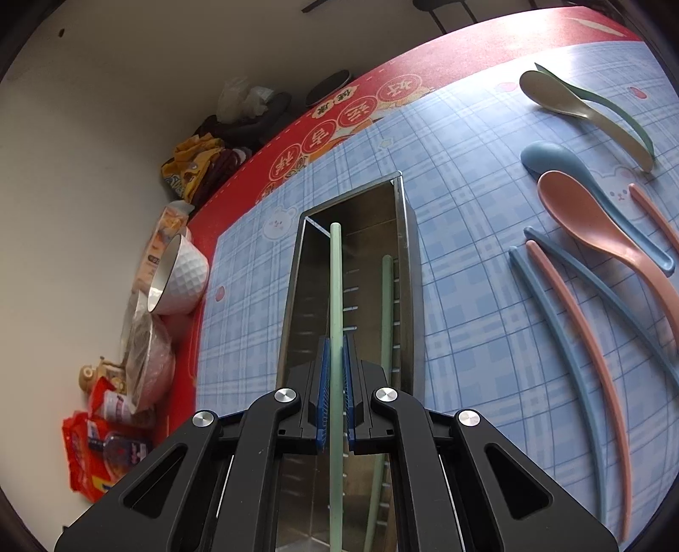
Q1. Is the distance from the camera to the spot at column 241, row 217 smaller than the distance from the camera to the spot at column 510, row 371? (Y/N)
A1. N

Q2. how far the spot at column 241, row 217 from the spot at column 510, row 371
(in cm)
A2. roughly 42.3cm

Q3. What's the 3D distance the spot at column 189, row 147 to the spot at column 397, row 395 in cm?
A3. roughly 103.7cm

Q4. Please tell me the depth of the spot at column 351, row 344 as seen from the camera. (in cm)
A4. roughly 11.0cm

